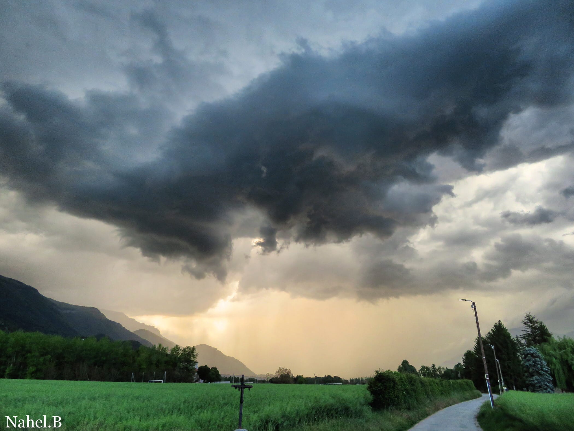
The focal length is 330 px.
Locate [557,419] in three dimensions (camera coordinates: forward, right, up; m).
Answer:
(14.18, 11.44, -8.62)

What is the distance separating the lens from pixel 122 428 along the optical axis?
1698 cm

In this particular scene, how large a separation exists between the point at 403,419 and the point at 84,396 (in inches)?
1103

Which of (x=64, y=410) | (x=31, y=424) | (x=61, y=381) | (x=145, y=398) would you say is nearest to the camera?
(x=31, y=424)

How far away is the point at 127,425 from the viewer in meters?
17.5

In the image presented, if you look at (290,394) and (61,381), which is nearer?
(290,394)

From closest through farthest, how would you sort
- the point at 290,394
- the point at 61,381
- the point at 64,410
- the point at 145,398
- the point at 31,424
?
the point at 31,424 → the point at 64,410 → the point at 145,398 → the point at 290,394 → the point at 61,381

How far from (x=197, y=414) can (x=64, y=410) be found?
26.5 ft

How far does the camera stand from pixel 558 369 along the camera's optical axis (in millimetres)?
53375

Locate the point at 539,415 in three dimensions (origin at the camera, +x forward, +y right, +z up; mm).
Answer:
(16266, 12285, -9690)

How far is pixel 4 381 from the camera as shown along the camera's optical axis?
57.2 metres

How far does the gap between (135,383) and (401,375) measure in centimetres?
6239

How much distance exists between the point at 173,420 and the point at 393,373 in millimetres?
22038

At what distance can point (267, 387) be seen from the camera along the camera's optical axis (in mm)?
57969

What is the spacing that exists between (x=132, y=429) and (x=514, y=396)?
3177 centimetres

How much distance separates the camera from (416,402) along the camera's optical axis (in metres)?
36.2

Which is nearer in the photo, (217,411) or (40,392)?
(217,411)

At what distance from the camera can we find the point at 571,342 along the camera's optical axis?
54.3 meters

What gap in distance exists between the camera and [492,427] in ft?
74.0

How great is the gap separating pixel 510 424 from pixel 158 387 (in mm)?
56515

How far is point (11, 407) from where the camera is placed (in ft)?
69.9

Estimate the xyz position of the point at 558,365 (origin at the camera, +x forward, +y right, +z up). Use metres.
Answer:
(53.25, 43.13, -23.77)

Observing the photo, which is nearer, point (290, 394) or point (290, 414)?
point (290, 414)
